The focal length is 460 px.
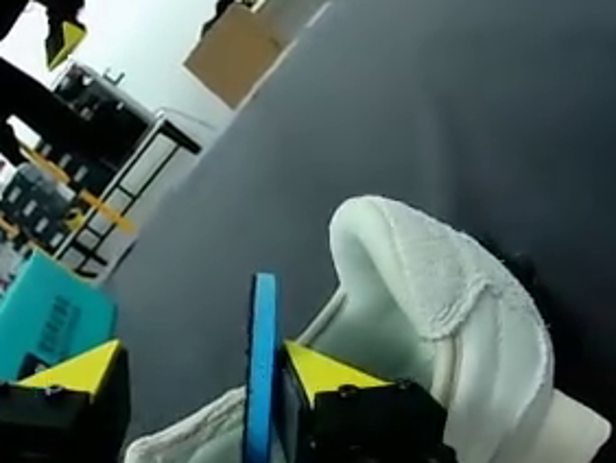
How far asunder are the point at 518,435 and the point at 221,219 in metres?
0.490

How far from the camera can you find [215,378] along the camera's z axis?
0.345 meters

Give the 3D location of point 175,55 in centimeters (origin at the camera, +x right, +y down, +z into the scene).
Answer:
(-86.1, -117.7, 283.7)

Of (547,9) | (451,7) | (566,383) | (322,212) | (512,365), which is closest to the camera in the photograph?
(512,365)

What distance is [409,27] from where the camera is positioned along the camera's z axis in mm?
477

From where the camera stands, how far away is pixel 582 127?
0.709 ft

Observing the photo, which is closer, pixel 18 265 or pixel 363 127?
pixel 363 127

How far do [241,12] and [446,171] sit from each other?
2.196 metres

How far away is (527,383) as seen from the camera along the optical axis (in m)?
0.111

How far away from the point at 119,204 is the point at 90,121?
835mm

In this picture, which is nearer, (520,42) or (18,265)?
(520,42)

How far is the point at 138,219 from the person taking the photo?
125.63 inches

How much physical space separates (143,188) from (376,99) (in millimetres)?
2954

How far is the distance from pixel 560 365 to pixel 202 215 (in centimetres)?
54.6

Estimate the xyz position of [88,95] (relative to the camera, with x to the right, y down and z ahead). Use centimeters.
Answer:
(-125.3, -78.2, 236.0)

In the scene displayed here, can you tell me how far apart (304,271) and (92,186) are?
254.1cm

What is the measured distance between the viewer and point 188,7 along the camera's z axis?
2.761m

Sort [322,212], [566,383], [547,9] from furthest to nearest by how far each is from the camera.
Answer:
1. [322,212]
2. [547,9]
3. [566,383]

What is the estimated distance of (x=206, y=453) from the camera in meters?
0.142

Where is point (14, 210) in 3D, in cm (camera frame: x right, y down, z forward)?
(-178.7, -8.8, 242.2)

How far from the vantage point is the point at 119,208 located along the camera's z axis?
3.104m

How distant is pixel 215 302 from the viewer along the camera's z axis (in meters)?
0.433

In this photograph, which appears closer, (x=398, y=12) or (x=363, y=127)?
(x=363, y=127)
